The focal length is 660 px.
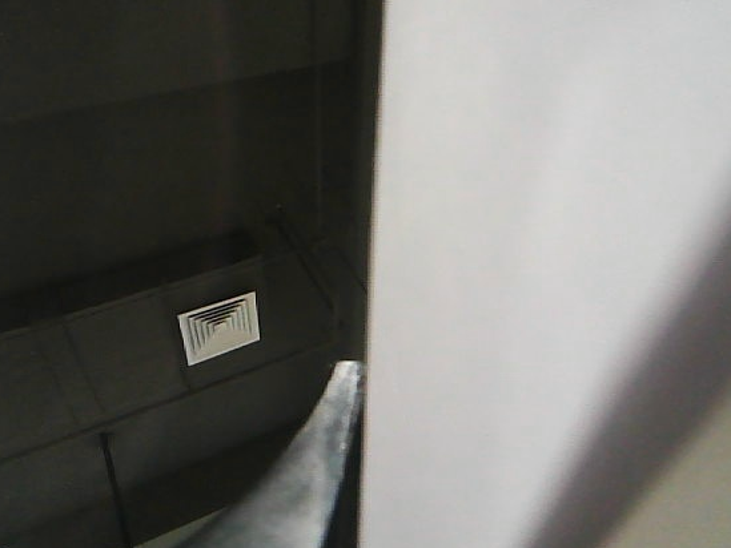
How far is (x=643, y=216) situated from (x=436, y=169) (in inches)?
0.70

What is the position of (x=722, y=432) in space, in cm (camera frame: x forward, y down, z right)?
(7.6, 1.8, 4.0)

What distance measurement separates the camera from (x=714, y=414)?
0.202 feet

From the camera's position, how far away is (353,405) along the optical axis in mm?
97

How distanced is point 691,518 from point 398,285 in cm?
6.7

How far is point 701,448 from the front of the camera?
0.083m

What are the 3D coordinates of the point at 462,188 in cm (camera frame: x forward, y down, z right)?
(4.9, -0.6, 0.7)

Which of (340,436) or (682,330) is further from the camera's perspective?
(340,436)

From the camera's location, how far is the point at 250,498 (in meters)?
0.080

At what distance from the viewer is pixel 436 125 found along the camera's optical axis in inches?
1.97

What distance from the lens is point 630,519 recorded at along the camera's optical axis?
0.061m

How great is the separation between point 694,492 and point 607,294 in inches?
2.56

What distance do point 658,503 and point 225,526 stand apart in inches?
2.52

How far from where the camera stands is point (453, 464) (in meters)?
0.061

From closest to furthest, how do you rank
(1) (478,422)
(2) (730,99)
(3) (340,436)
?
(2) (730,99) < (1) (478,422) < (3) (340,436)

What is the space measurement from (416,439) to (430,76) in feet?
0.116

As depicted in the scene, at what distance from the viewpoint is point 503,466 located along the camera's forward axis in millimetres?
54

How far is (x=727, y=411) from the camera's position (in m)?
0.069

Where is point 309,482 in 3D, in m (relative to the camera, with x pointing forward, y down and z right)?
(0.082, 0.025, -0.007)

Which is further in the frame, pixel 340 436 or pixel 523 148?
pixel 340 436

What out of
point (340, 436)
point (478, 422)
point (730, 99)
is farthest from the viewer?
point (340, 436)

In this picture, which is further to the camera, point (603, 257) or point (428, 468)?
point (428, 468)
